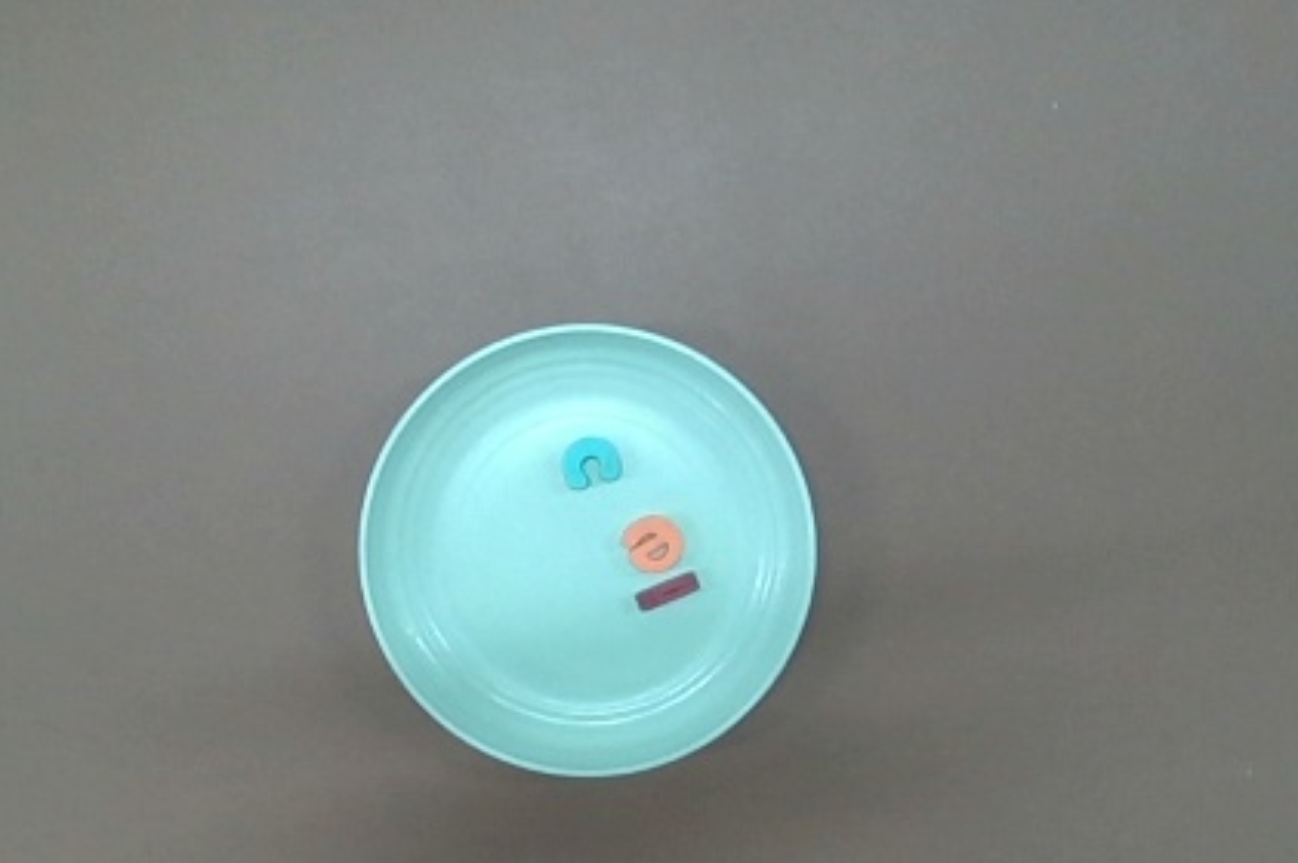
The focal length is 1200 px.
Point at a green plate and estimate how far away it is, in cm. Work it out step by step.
Pixel: (584, 654)
Endpoints: (362, 550), (815, 550)
Apparent size = 815 - 362 = 453 px
Physical size ≈ 19.6 cm
Distance from the camera = focal length · physical size / apparent size = 1200 · 19.6 / 453 = 51.9 cm
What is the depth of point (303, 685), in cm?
55.9
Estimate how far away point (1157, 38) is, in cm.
49.3
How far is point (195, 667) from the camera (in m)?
0.560
